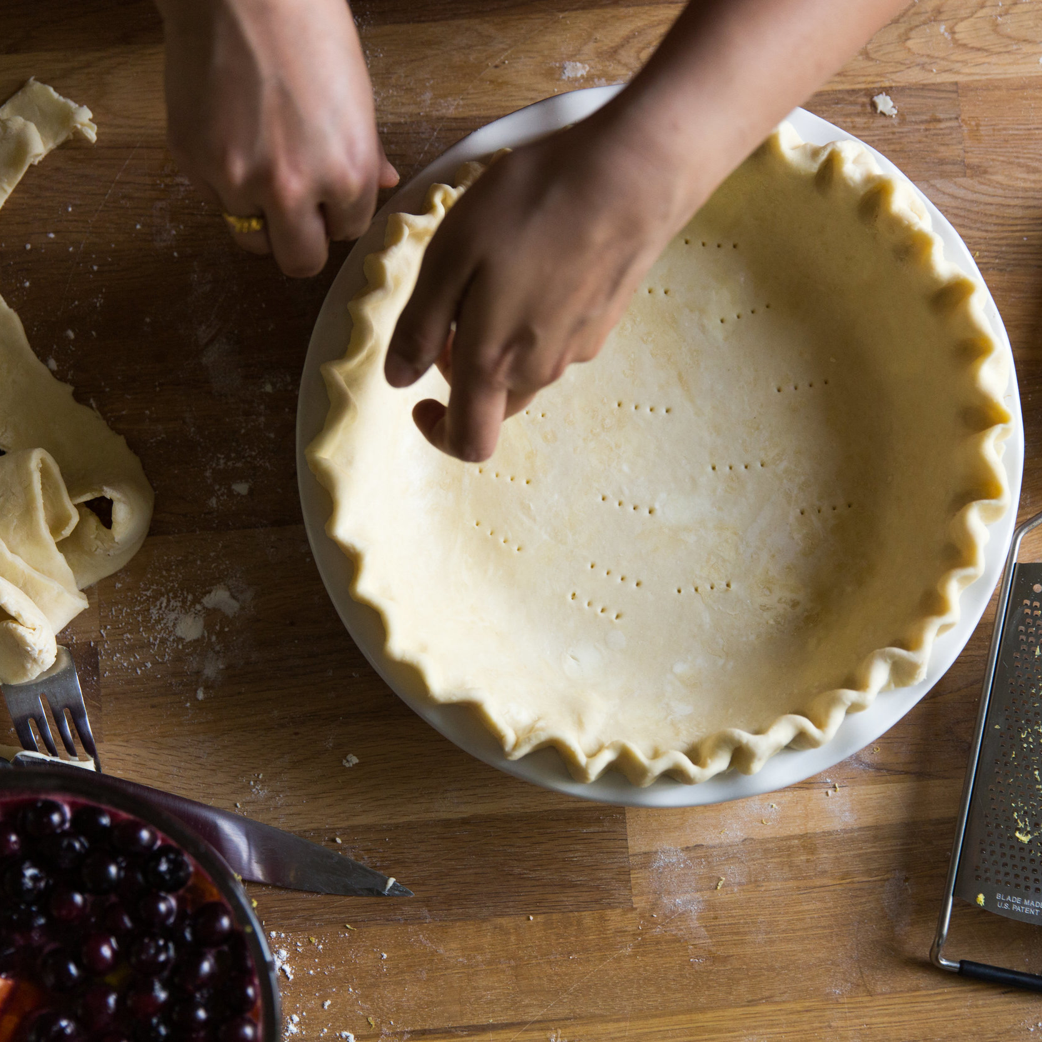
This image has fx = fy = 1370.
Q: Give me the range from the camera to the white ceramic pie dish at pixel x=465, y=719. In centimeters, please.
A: 50.4 cm
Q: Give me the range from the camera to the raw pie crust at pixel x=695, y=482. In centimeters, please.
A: 53.3 cm
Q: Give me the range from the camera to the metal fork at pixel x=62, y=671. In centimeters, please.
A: 52.6 cm
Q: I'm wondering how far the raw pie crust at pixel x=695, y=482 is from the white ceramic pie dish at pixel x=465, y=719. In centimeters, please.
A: 12.8 cm
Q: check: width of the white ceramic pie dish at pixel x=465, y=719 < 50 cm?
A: Yes
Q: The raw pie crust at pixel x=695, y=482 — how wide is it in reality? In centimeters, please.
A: 26.0 cm
